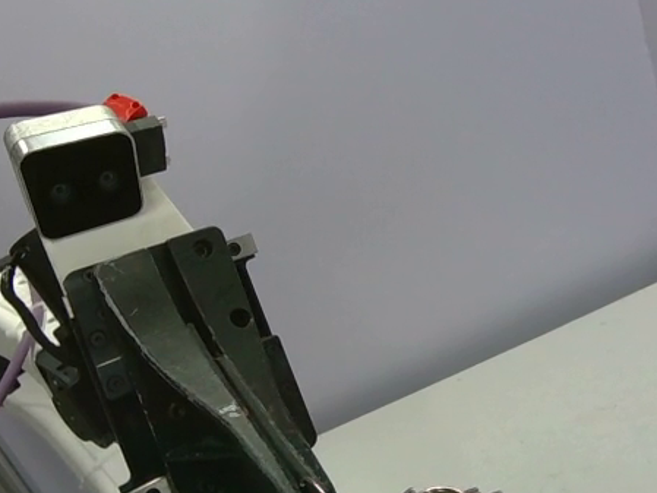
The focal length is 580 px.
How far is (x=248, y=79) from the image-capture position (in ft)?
2.318

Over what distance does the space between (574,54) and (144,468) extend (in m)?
0.766

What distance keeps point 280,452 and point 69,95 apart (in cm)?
63.3

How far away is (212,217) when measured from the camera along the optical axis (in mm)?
739

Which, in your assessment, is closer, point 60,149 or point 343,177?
point 60,149

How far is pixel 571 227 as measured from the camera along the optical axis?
33.00 inches

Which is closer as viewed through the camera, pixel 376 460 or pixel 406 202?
pixel 376 460

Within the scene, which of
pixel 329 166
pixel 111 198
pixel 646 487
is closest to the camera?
pixel 111 198

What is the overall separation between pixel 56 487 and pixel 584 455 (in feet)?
2.226

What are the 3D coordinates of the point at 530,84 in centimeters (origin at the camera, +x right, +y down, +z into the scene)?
(27.0, -21.6, 77.3)

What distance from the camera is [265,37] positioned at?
2.291 feet

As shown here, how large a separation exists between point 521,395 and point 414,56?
1.475ft

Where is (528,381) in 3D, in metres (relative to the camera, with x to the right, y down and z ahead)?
(0.261, 0.175, 0.738)

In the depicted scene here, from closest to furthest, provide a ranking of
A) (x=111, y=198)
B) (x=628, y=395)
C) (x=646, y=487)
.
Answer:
(x=111, y=198) < (x=646, y=487) < (x=628, y=395)

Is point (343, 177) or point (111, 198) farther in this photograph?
point (343, 177)

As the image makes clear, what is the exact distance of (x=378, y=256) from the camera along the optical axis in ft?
2.608

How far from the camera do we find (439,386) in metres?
0.802

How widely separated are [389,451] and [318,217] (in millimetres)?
314

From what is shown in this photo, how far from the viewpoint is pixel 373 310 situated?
0.813 metres

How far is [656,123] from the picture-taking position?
2.695ft

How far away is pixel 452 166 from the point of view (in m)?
0.782

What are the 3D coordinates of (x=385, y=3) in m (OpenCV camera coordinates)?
(0.070, -0.297, 0.714)

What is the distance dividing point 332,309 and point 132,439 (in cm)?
59.0
